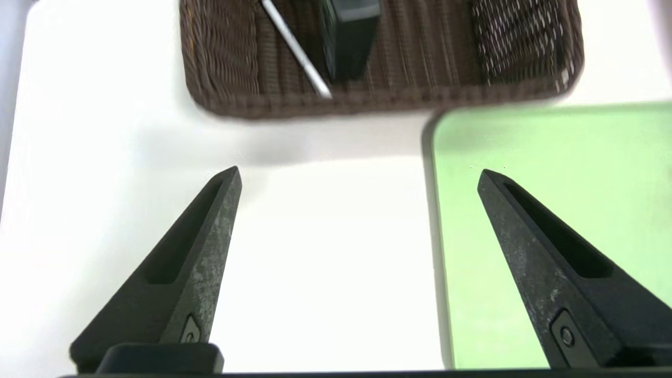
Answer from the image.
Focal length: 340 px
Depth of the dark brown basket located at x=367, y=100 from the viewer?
24.8 centimeters.
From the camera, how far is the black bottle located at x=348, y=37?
26.3 centimeters.
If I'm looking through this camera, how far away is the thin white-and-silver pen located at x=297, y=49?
About 35.0 centimeters.
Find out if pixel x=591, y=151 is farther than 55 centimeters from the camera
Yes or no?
no
